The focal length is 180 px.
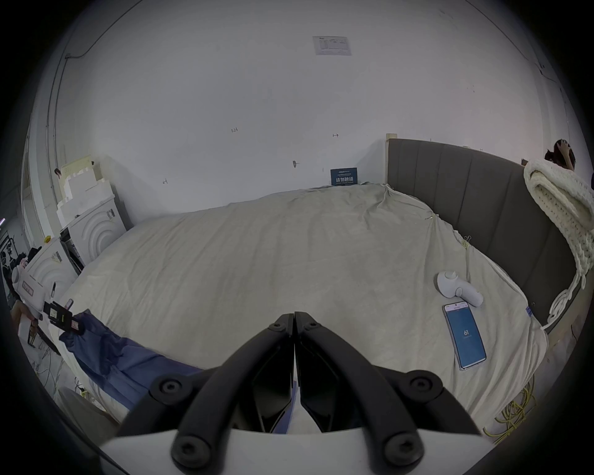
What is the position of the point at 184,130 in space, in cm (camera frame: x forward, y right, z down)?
(87.6, -76.0, -72.6)

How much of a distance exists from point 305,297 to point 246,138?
99.7 centimetres

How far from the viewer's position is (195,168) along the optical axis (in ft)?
3.350

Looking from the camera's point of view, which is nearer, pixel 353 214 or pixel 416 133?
pixel 353 214

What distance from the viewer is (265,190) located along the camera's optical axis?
3.673 ft

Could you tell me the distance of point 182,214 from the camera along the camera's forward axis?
1.082 metres

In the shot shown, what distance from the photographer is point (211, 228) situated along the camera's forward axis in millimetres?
755

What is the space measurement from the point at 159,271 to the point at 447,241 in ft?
3.214

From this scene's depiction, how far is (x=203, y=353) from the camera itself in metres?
0.272

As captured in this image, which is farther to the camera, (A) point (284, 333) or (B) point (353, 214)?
(B) point (353, 214)

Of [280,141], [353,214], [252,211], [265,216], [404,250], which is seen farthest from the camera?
[280,141]

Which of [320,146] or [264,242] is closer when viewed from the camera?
[264,242]

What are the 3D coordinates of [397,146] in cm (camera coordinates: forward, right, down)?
(77.6, 54.5, -49.8)

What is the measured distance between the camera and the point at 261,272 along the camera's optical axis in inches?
18.31

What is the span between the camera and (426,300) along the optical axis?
0.985 ft

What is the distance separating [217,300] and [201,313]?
5.1 cm

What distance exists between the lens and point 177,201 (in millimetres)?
1128

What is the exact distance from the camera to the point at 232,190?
1.111 metres

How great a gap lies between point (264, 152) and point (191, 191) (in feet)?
1.975

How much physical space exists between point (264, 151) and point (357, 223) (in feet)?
2.458

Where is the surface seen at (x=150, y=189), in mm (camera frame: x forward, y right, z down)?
(1063, -1187, -393)

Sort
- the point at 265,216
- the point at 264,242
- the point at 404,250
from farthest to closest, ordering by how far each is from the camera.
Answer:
the point at 265,216
the point at 264,242
the point at 404,250

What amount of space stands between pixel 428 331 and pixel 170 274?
727 mm
